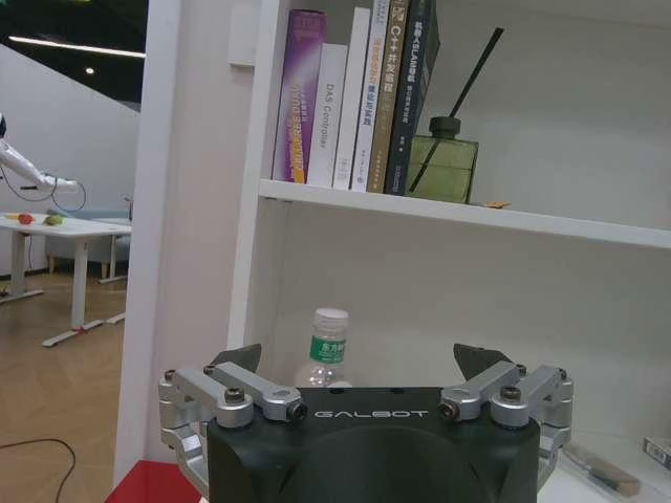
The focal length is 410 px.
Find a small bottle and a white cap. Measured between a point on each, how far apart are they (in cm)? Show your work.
Small bottle: pixel (322, 372), depth ~ 47.8 cm
White cap: pixel (329, 319), depth ~ 47.4 cm
Difference in the image plane ~ 6.3 cm
Depth difference = 47.8 - 47.4 = 0.4 cm
Distance = sqrt(difference in the image plane**2 + depth difference**2) = sqrt(6.3**2 + 0.4**2) = 6.3 cm
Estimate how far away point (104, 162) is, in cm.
450.8
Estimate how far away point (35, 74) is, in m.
3.851
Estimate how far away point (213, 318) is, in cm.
72.2
